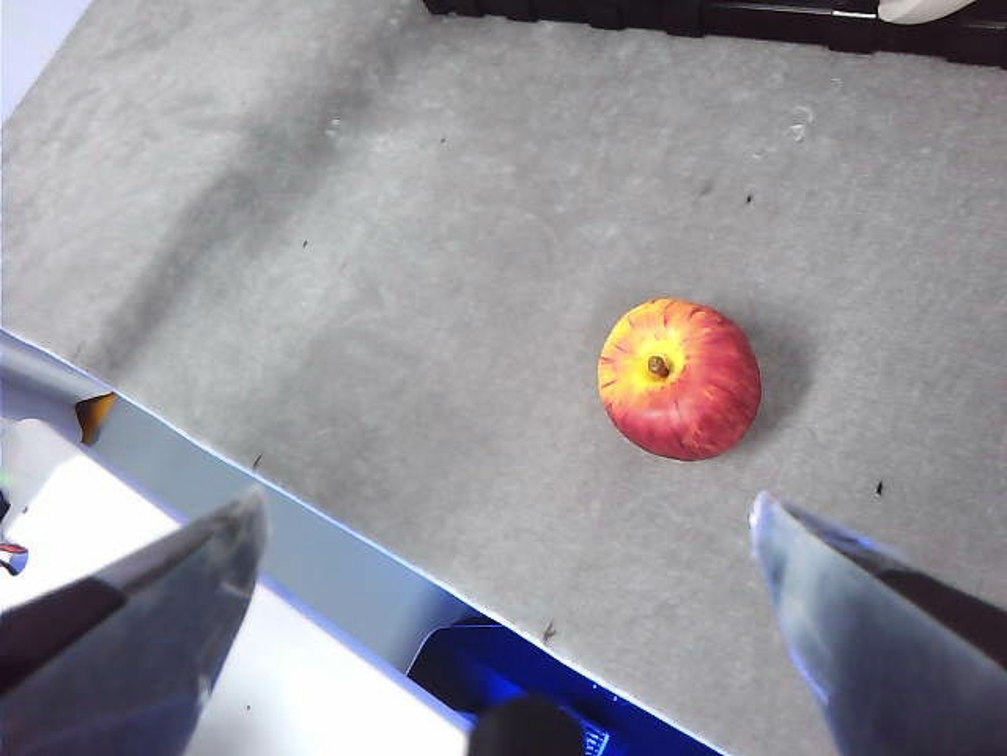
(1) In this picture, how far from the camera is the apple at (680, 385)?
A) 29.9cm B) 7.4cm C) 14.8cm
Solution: A) 29.9cm
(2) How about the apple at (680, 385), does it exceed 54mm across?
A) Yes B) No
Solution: A) Yes
